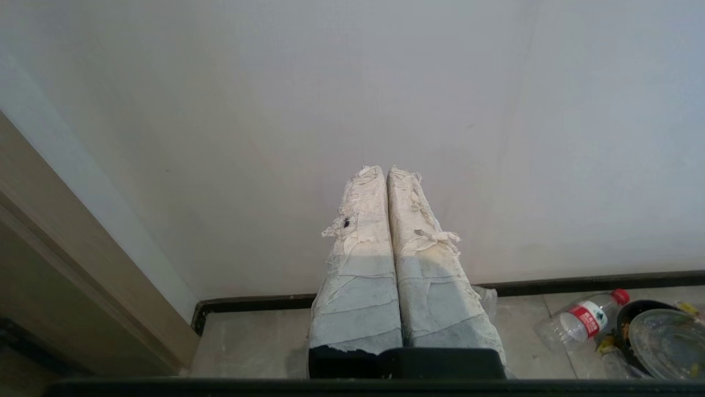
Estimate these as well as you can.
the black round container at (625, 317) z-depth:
70cm
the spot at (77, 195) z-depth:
53cm
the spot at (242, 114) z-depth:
51cm
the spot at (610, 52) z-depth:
45cm
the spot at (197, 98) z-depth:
49cm
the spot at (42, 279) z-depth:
50cm
